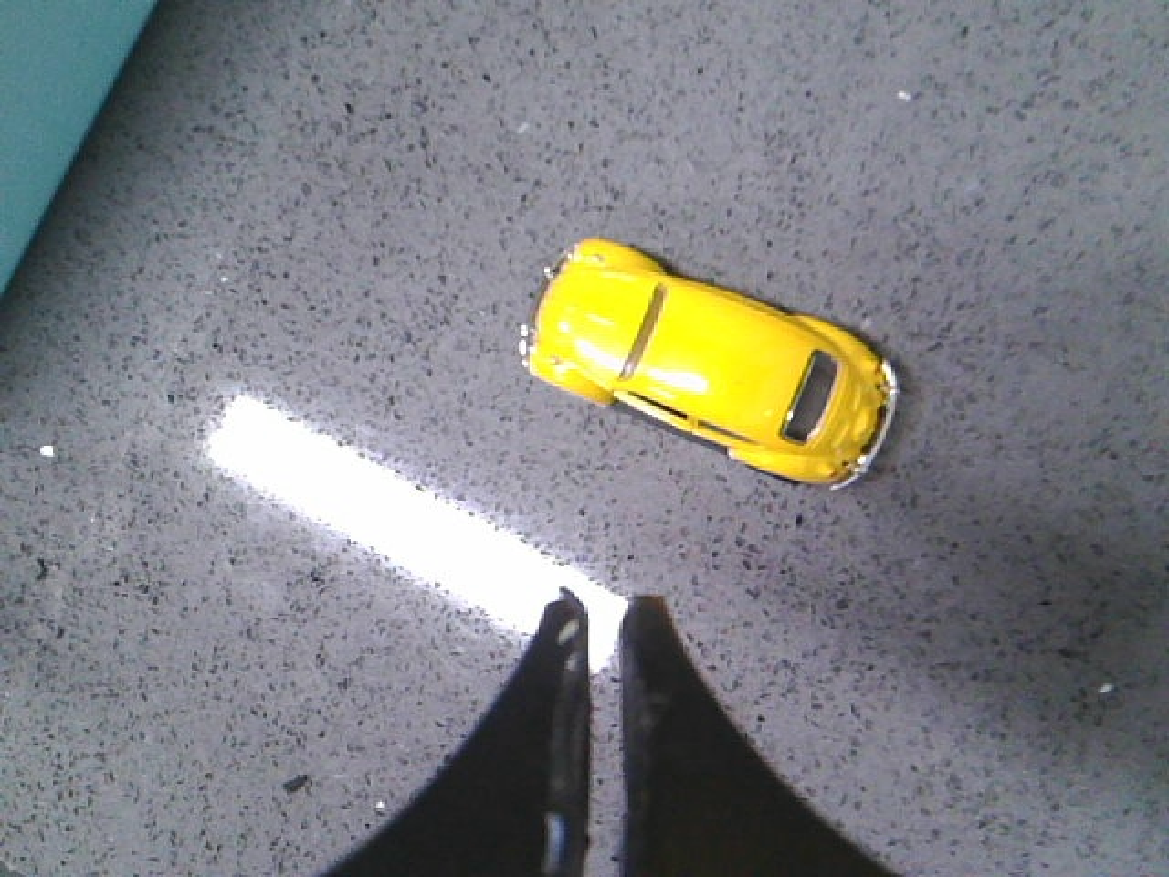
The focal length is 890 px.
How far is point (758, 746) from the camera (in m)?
0.273
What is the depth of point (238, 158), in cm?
31.8
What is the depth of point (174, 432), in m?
0.315
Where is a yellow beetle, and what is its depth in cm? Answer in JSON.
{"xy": [757, 379], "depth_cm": 24.4}
